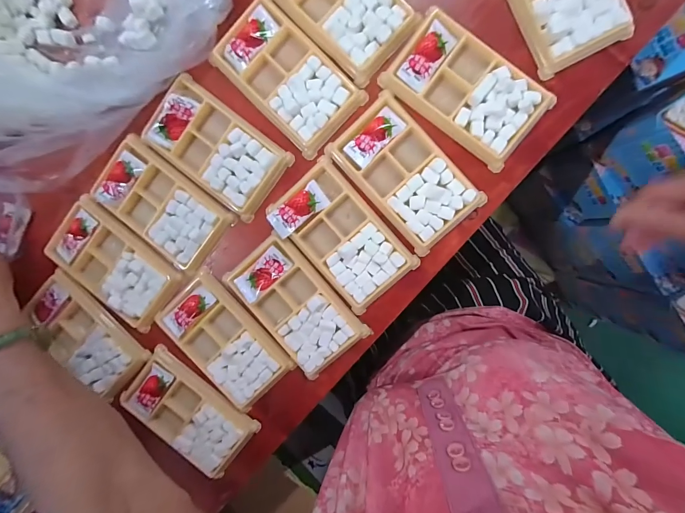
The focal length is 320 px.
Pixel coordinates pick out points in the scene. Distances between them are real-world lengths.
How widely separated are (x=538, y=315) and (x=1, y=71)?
0.641 metres

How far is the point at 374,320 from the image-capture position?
32.2 centimetres

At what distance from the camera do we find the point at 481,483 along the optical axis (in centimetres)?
22.2

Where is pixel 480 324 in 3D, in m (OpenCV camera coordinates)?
(0.178, 0.088, 0.418)

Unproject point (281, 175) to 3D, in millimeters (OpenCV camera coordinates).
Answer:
(-60, -80, 320)

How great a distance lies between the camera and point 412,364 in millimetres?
405

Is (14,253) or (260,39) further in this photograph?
(14,253)

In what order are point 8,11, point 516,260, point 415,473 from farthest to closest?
point 516,260
point 8,11
point 415,473

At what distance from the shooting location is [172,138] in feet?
1.049

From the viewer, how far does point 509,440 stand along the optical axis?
253 millimetres

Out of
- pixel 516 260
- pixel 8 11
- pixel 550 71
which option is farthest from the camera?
pixel 516 260

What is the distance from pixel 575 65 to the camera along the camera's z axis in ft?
0.934

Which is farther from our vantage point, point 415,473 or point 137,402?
point 137,402

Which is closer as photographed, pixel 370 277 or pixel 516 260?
pixel 370 277

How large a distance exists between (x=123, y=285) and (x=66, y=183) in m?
0.122

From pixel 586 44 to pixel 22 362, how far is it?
0.541m

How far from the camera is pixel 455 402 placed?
0.311 metres

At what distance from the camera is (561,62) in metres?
0.280

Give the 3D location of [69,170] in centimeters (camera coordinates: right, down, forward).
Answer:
(-27.9, -8.8, 33.2)

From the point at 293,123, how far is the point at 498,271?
35.9 cm

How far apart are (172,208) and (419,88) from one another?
0.263 m

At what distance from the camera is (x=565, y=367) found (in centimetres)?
30.5

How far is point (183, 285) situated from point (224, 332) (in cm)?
6.4
